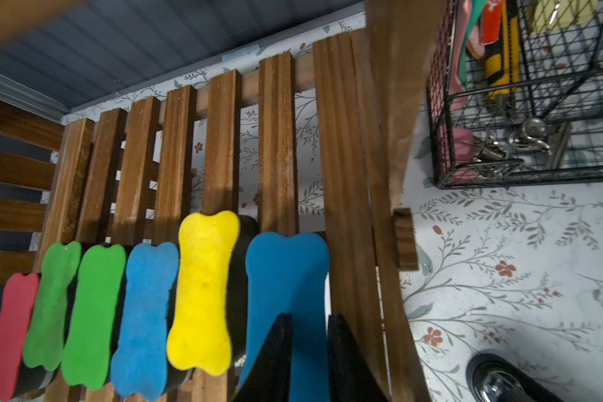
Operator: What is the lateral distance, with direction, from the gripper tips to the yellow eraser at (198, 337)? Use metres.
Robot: For the yellow eraser at (198, 337): 0.055 metres left.
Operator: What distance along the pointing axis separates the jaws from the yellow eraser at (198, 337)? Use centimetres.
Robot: Something like 0.6 centimetres.
